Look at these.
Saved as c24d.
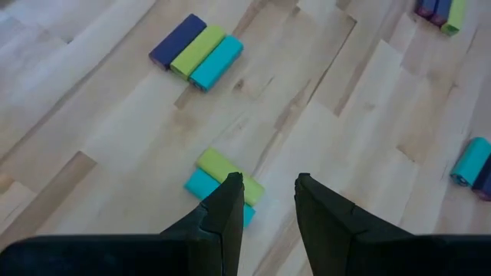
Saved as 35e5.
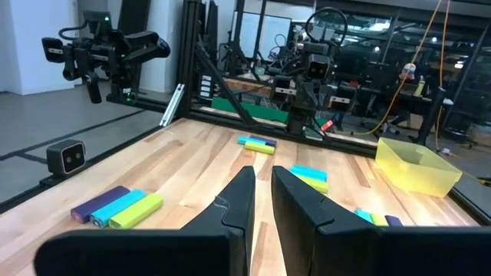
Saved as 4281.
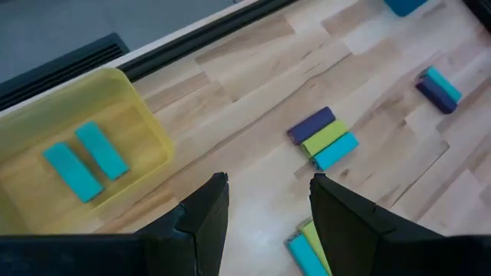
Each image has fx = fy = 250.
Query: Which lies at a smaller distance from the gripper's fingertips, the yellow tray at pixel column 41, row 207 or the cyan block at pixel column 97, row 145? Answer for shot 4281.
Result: cyan block
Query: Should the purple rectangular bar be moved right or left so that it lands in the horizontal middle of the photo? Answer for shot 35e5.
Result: right
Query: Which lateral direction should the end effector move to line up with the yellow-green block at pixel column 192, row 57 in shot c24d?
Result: left
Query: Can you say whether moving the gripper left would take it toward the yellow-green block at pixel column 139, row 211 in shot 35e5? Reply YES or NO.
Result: YES.
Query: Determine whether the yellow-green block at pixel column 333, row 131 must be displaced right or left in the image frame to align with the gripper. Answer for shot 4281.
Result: left
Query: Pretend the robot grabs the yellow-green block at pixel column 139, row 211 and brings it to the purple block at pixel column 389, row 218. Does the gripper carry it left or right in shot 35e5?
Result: right
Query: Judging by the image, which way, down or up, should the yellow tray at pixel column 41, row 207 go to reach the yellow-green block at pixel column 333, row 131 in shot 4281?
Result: up
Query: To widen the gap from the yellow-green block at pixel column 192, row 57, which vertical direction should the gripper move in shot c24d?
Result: down
